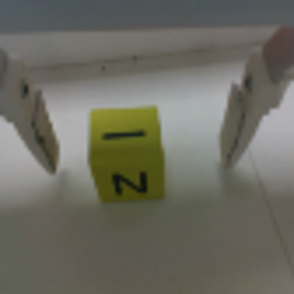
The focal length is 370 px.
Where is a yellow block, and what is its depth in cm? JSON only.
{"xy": [127, 152], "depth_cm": 14.9}
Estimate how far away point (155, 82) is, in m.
0.230
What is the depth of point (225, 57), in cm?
24.3
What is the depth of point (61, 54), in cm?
23.9
